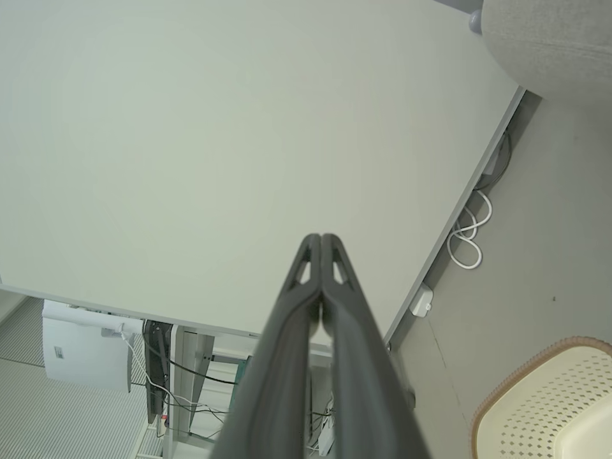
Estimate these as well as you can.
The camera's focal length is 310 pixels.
Q: distance from camera to the spot at (33, 67), in centimetres? Leave out the unit.
A: 61.1
Q: Looking from the camera, how much further away is the spot at (437, 210) than the spot at (440, 129), in centimetres? Leave out the unit.
A: 10.1
Q: ok so the spot at (122, 141) and the spot at (602, 428), which one is further away from the camera in this shot
A: spot at (122, 141)
Q: which of the spot at (80, 209) and the spot at (103, 42) does the camera see from farther away
A: spot at (80, 209)
